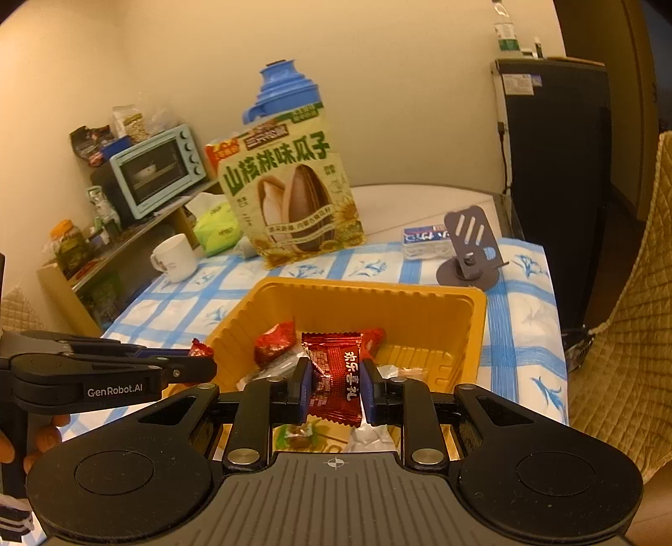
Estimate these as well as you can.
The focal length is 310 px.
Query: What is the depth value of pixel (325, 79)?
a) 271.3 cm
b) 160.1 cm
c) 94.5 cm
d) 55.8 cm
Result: c
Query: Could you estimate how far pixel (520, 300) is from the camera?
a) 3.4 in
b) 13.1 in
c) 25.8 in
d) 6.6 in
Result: b
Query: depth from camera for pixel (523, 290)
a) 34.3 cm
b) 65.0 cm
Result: a
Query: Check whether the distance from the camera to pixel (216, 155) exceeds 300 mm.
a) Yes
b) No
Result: a
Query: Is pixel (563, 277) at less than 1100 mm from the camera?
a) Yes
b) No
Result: a
